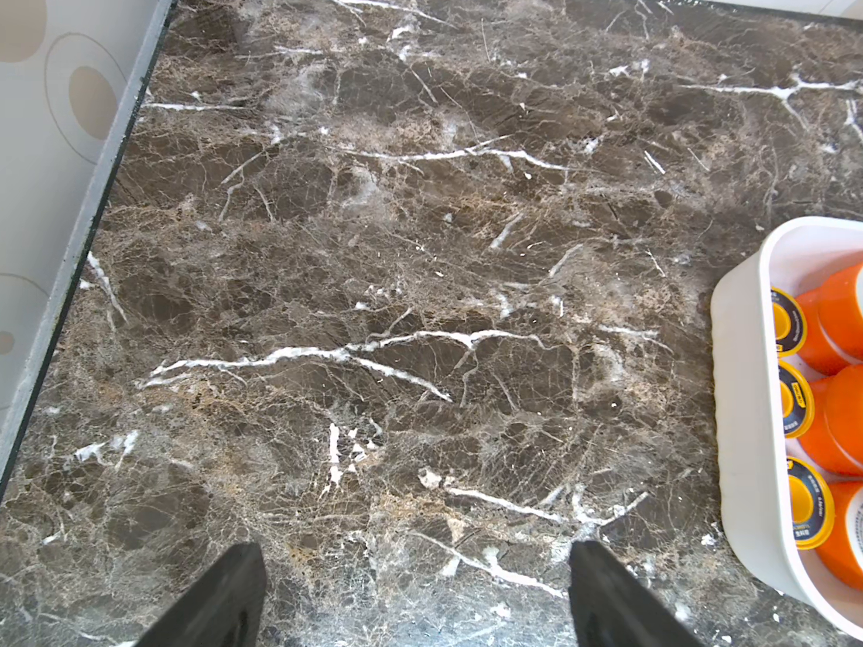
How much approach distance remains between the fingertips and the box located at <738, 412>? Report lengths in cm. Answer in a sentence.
The forward distance from the fingertips along the tool axis to the box located at <738, 412> is 15.9 cm.
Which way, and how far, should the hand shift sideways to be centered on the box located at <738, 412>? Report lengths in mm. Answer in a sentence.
The lateral move that lines the hand up with the box located at <738, 412> is 226 mm to the right.
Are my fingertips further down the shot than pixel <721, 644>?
No.
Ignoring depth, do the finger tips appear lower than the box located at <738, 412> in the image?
Yes.
